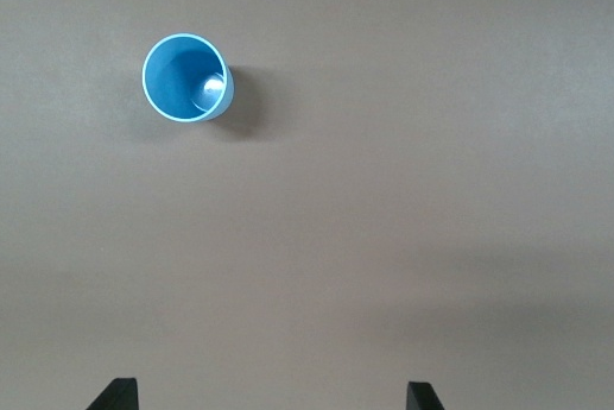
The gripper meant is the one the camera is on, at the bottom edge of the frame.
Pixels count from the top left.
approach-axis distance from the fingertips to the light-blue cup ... 370 mm
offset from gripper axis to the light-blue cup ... 119 mm to the left, 186 mm up
